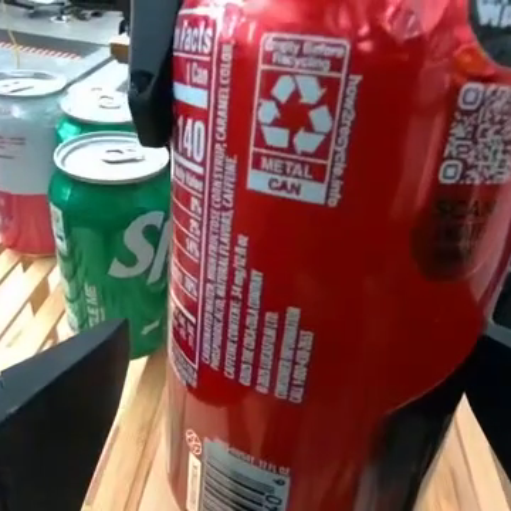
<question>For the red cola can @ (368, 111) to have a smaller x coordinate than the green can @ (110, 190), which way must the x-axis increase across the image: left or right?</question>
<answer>Left.</answer>
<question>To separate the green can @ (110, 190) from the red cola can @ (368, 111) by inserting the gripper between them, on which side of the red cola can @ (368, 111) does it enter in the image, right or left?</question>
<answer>Left.</answer>
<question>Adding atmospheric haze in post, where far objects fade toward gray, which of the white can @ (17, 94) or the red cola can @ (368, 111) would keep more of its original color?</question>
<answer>The red cola can.</answer>
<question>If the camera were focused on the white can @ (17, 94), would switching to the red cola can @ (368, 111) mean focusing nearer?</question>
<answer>Yes.</answer>
